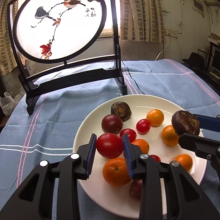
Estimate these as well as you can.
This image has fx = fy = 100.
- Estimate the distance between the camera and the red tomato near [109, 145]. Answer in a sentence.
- That's 4.0 inches.
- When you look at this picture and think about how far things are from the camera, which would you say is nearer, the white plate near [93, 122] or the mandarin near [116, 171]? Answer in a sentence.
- The mandarin is closer to the camera.
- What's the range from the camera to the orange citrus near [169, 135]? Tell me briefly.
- Somewhere near 6.4 inches.
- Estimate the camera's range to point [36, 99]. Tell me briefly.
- Close to 13.4 inches.
